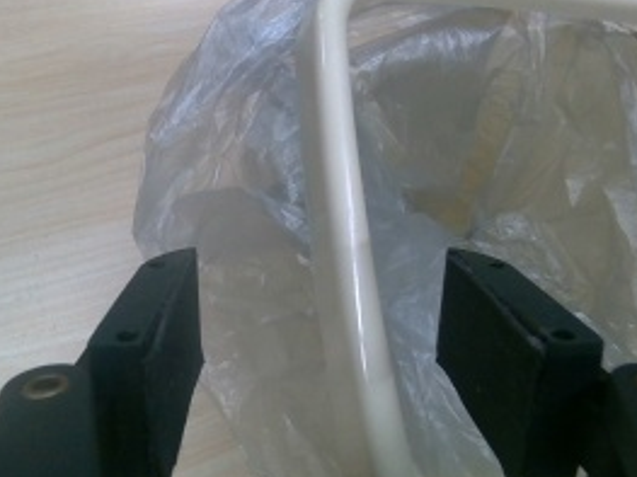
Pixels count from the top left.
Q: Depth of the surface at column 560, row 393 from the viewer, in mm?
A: 74 mm.
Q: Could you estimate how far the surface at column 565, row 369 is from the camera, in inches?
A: 2.9 in.
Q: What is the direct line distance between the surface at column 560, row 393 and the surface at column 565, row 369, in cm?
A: 0.4 cm.
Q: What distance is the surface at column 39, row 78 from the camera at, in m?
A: 0.284 m.
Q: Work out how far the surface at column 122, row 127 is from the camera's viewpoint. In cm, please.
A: 28.9 cm.
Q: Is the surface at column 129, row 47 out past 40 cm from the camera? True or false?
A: False.
